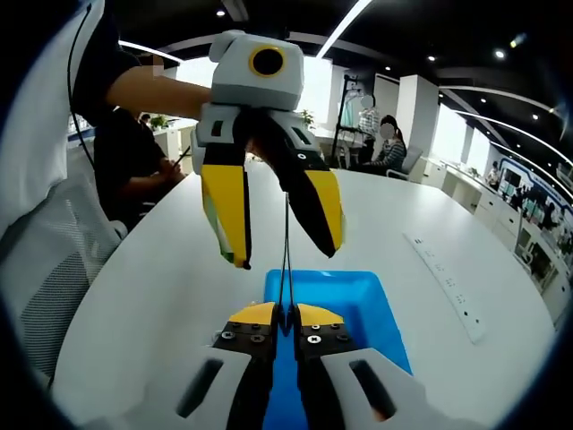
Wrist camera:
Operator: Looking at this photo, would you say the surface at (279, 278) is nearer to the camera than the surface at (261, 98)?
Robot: nope
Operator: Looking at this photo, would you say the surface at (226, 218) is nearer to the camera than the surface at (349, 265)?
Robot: yep
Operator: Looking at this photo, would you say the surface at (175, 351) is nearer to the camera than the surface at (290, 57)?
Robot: nope
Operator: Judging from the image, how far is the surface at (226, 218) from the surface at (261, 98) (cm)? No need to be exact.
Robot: Around 11 centimeters, point to point.
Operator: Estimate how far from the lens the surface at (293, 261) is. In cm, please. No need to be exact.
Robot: Estimated at 27 centimeters.
